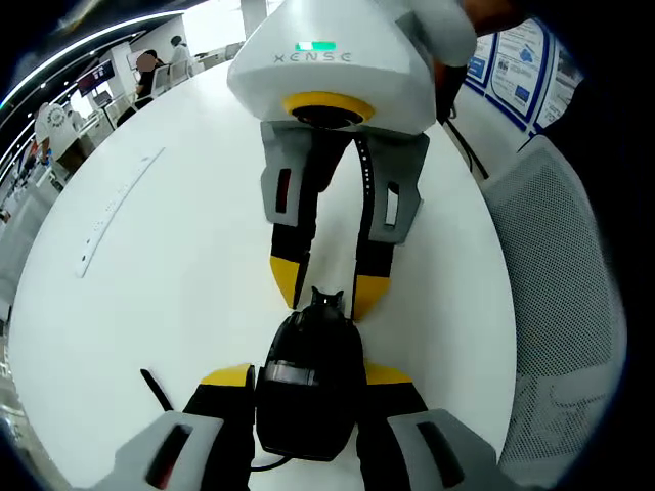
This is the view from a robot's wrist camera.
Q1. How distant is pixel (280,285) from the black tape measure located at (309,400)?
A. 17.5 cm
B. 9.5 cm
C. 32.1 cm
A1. B

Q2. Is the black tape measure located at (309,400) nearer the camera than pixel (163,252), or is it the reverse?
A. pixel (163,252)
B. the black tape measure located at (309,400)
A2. B

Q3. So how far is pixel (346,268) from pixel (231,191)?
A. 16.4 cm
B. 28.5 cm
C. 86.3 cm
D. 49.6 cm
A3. A

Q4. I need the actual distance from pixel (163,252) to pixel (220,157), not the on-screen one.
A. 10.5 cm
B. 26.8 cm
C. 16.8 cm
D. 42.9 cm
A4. C

